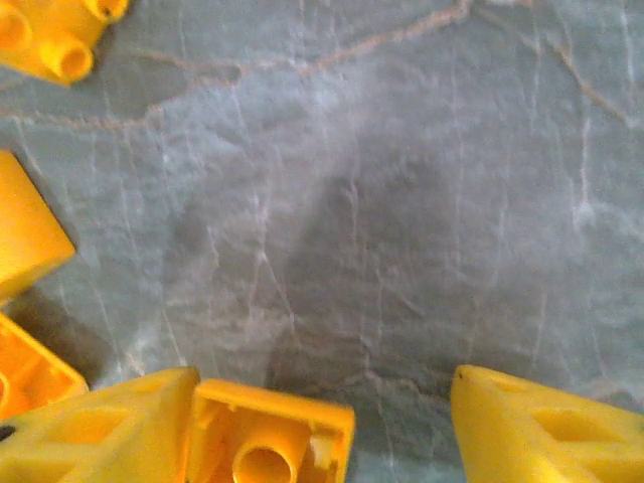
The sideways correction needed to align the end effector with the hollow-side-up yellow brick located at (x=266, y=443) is 13 mm left.
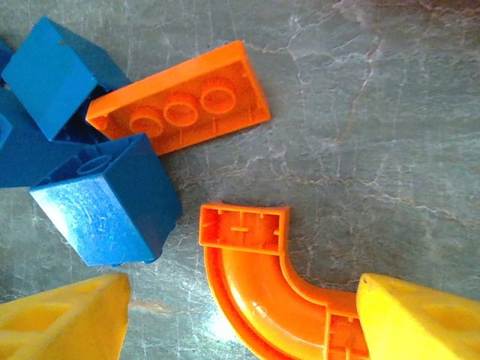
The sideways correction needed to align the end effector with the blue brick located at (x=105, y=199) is 45 mm left.
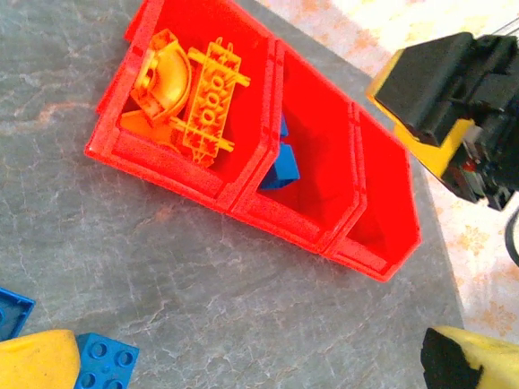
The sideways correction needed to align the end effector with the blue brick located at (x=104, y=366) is 79 mm left.
